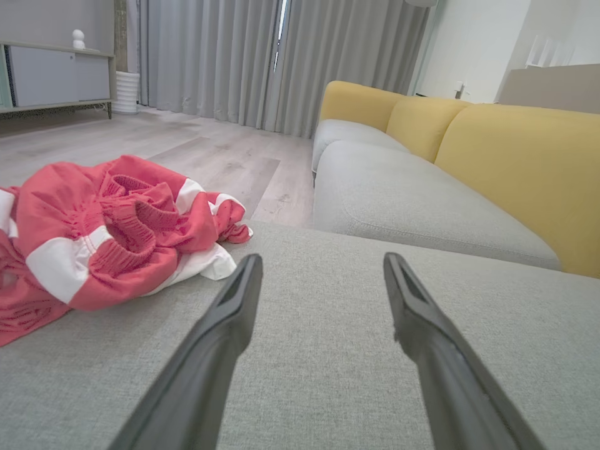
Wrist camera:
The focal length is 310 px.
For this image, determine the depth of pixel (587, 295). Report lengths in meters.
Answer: Approx. 0.41 meters.
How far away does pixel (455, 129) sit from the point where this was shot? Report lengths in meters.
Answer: Approx. 1.48 meters.
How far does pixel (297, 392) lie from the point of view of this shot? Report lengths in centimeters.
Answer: Approx. 20 centimeters.
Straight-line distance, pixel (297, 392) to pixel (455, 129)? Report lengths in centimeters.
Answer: Approx. 161 centimeters.
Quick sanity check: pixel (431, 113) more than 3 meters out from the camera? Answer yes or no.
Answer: No.
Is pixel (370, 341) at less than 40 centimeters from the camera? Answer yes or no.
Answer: Yes.
